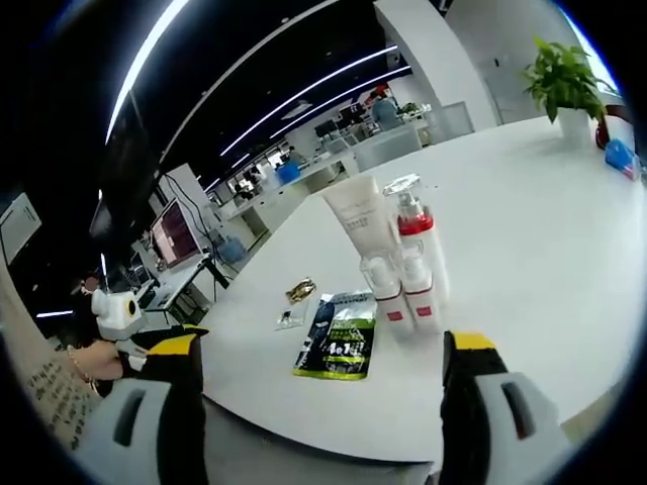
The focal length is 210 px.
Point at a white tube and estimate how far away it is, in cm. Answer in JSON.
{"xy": [358, 204], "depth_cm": 21.2}
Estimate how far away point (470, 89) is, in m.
1.510
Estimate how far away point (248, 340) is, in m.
0.380
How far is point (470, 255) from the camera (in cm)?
26.5
